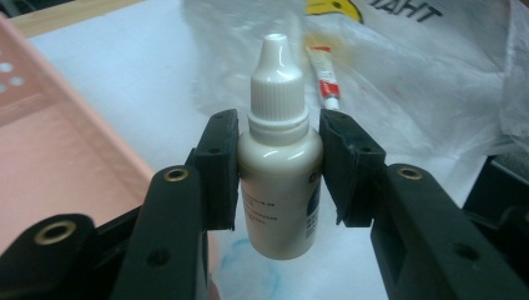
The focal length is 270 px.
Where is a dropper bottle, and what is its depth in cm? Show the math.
Location: (278, 164)
Endpoints: (238, 146), (322, 146)
Apparent size = 322 - 238 = 84 px
Actual size ≈ 3.1 cm
Depth = focal length × actual size / apparent size = 270 × 3.1 / 84 = 10.0 cm
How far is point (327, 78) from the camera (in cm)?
32.3
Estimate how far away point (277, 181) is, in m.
0.097
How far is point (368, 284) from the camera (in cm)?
20.7
